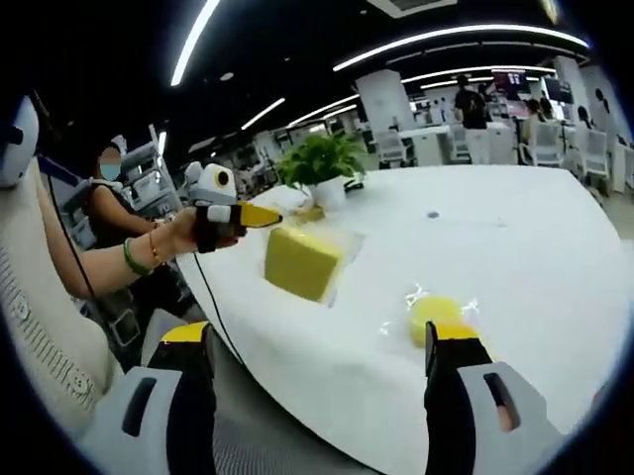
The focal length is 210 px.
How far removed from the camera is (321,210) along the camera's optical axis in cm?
82.3

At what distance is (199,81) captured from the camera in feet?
7.781

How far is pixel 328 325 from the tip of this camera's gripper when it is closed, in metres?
0.252

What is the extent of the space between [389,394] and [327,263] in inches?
7.77

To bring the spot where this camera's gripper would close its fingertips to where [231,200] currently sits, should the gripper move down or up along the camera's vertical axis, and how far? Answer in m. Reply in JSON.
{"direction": "up", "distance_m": 0.111}

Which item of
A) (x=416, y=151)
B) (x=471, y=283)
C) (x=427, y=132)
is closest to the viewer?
(x=471, y=283)

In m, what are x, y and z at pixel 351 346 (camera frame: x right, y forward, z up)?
(0.052, 0.297, -0.179)

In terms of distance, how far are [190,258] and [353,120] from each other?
5537 mm

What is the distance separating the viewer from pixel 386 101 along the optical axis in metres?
4.462

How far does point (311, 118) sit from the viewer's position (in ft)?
16.603

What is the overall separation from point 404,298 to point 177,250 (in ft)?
1.298

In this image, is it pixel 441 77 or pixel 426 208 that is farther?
pixel 441 77

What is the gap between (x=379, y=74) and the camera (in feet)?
13.694

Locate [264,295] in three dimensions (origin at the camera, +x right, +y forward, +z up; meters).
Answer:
(-0.137, 0.499, -0.154)

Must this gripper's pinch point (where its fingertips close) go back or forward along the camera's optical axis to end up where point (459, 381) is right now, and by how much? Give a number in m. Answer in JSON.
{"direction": "back", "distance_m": 0.083}

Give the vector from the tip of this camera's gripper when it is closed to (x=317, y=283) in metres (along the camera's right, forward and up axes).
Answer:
(-0.013, 0.095, 0.002)

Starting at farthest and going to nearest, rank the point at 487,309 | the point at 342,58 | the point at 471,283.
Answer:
the point at 342,58 > the point at 471,283 > the point at 487,309

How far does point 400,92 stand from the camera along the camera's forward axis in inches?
168.03

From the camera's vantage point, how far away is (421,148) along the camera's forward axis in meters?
2.682

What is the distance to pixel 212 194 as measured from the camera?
0.286 metres

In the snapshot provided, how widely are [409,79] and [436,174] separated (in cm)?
561.2

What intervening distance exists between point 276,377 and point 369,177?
109.3 centimetres

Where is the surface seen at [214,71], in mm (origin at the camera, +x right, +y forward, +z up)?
(-1699, 2320, 2659)

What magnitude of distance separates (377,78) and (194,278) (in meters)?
5.928

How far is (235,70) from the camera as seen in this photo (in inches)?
101.66

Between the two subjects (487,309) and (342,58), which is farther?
(342,58)

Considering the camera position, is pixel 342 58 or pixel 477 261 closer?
pixel 477 261
